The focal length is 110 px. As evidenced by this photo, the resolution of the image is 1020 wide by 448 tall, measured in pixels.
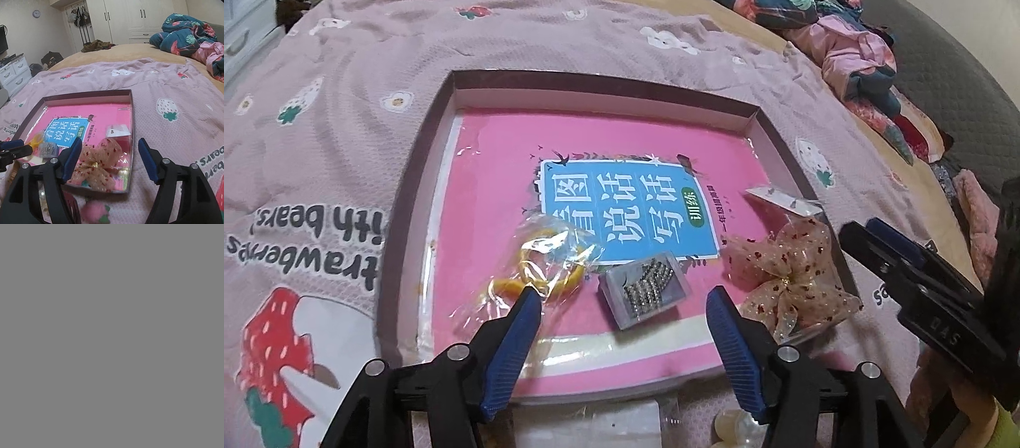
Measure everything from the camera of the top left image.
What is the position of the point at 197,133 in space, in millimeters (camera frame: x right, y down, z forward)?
(181, 45, 164)

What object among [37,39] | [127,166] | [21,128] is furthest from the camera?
[37,39]

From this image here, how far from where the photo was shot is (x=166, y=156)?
153 millimetres

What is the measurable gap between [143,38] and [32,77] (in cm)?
239.3

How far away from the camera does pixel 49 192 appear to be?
0.134ft

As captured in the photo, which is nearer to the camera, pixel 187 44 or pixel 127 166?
pixel 127 166

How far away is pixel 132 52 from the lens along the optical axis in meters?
0.837

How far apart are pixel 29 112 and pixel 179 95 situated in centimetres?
52.1

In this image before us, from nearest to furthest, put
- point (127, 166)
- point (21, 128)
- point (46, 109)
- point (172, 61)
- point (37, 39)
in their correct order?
point (127, 166)
point (21, 128)
point (46, 109)
point (172, 61)
point (37, 39)

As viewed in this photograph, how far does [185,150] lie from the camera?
0.493ft

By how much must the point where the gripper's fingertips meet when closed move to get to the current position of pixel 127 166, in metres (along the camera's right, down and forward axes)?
(0.027, 0.052, 0.029)

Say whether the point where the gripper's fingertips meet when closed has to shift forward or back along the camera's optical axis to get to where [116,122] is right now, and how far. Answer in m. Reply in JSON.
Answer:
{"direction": "forward", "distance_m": 0.109}

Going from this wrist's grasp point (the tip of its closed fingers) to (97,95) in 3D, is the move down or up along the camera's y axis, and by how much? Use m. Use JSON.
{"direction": "up", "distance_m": 0.082}

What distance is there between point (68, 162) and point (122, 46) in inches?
56.95

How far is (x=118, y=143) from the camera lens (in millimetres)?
166

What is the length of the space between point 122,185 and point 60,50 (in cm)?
317.1

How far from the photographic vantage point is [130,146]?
16.4 cm

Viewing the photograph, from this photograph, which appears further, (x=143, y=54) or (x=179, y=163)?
(x=143, y=54)

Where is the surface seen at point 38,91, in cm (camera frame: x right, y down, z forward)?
(-38.1, -10.8, 44.4)

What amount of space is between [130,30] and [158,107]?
2.470 m

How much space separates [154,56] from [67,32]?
3.207 meters

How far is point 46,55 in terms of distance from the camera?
69.07 inches

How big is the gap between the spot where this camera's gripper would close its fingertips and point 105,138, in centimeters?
3.4

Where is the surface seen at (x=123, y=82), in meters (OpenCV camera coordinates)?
(0.040, -0.105, 0.362)

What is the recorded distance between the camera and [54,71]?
62.3cm

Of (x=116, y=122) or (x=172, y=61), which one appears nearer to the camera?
(x=116, y=122)

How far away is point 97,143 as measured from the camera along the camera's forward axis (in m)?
0.202
